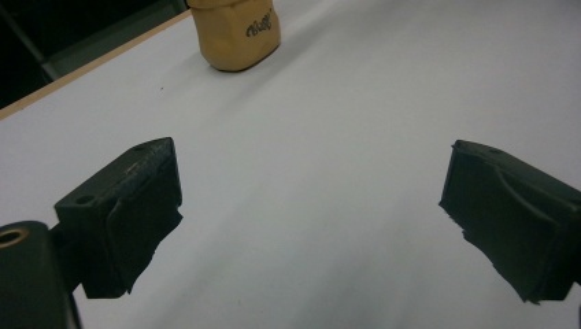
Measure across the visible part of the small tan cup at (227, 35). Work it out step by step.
Actual size ≈ 7.9 cm
Opposite edges: (199, 35), (280, 35)
Apparent size = 280 - 199 = 81 px
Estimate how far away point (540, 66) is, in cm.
21.6
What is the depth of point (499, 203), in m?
0.073
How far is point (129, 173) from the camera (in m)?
0.076
